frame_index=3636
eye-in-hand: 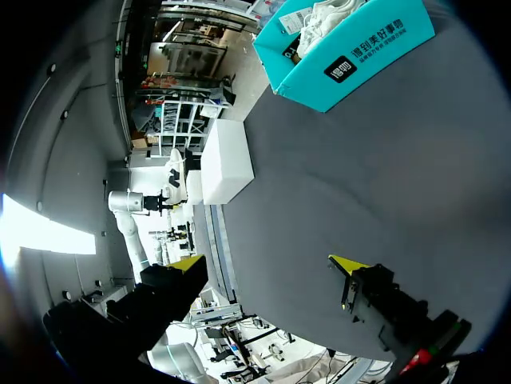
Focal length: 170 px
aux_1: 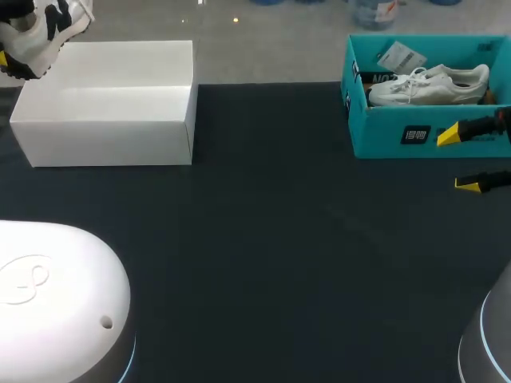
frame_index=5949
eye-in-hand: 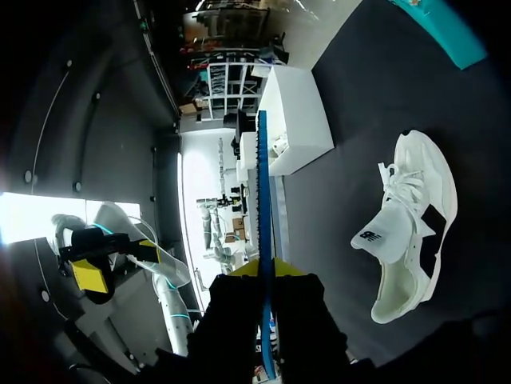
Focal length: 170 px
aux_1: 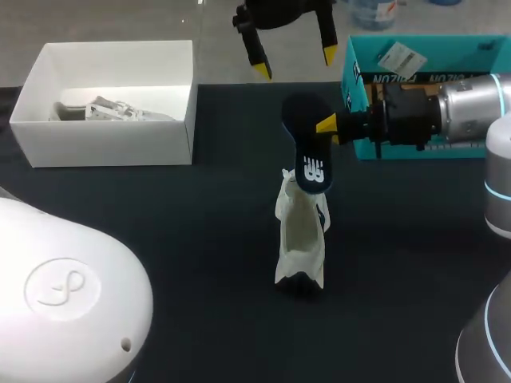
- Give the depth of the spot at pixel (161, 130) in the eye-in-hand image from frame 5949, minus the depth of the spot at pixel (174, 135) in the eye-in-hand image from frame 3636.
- 0.61 m
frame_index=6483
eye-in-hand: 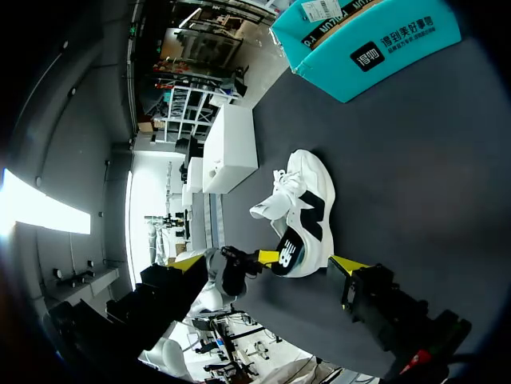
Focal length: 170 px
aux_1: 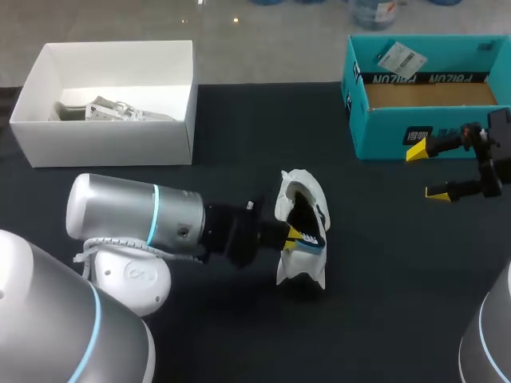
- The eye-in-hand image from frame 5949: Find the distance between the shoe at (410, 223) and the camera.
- about 0.14 m
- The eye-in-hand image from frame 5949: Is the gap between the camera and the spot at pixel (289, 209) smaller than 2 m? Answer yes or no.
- yes
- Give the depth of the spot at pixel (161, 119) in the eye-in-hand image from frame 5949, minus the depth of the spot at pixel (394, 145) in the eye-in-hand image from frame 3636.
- 3.56 m
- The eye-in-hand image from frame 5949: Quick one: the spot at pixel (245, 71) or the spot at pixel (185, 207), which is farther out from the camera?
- the spot at pixel (185, 207)
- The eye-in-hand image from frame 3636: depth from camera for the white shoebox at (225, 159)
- about 0.64 m
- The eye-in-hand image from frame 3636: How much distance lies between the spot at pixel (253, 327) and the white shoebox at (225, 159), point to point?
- about 3.53 m
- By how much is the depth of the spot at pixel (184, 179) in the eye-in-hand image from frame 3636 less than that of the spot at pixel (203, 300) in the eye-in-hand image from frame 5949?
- 3.52 m
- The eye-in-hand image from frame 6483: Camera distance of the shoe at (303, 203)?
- about 0.33 m
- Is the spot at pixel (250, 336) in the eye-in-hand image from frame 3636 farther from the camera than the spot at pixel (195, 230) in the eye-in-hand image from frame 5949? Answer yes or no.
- no
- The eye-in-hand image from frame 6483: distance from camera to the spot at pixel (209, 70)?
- about 2.62 m
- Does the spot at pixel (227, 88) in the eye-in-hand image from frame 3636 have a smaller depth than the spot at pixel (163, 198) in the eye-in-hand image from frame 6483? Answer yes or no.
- yes
